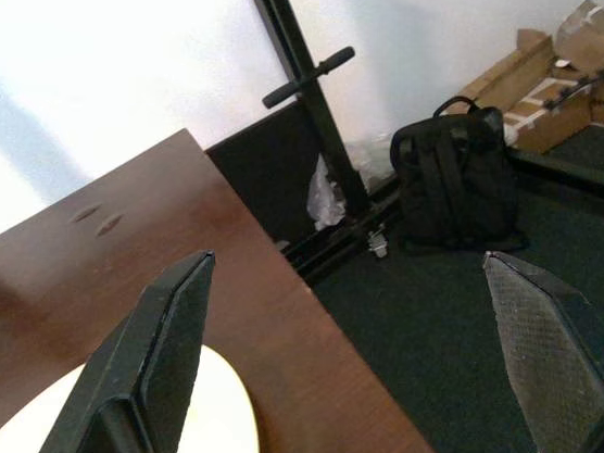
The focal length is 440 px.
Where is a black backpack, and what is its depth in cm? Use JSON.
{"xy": [457, 192], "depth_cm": 101.2}
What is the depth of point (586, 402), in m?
0.07
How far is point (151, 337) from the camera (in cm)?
7.6
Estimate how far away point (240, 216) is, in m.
0.37
